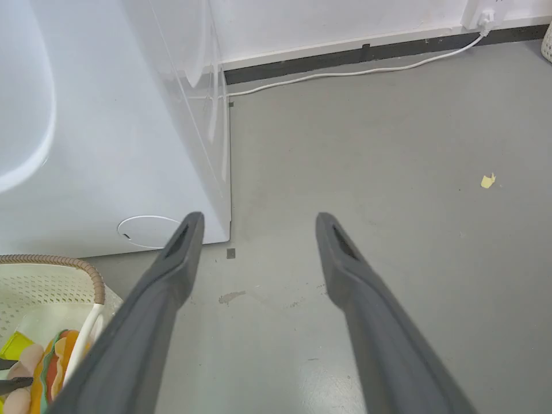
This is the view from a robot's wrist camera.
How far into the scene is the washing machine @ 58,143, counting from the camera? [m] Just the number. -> 0.274
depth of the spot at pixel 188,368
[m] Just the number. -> 0.421
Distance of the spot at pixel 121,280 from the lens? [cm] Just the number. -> 49.8
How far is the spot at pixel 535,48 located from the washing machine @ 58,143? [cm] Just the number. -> 114.7
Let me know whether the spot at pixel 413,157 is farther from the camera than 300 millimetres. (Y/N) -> Y
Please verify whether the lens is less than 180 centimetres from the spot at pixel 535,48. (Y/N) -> Y
